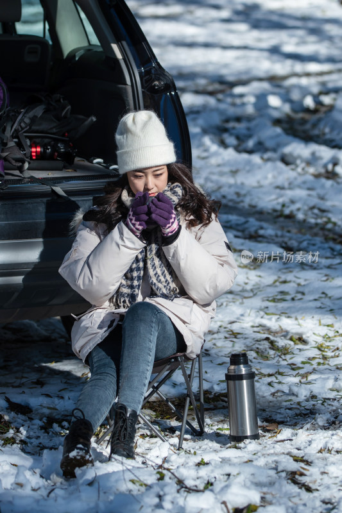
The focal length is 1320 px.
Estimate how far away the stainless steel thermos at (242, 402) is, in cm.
574.6
